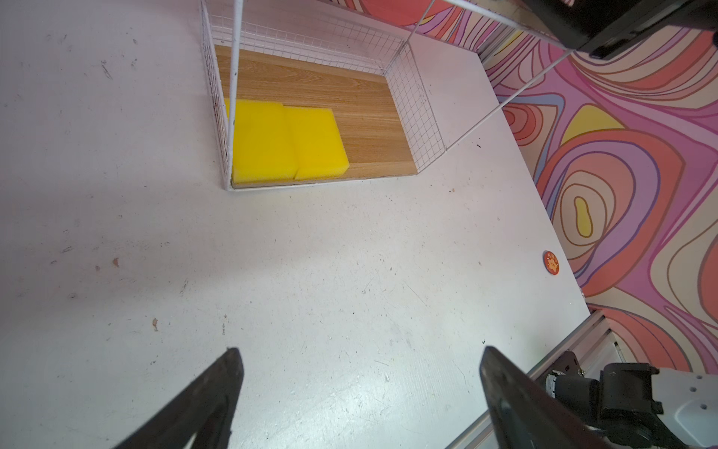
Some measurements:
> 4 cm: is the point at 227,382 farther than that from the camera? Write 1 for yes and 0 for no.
1
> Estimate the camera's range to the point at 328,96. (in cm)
39.4 cm
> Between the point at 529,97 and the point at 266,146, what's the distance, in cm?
73.7 cm
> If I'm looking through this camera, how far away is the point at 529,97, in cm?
69.0 cm
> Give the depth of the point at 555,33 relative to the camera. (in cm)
18.0 cm
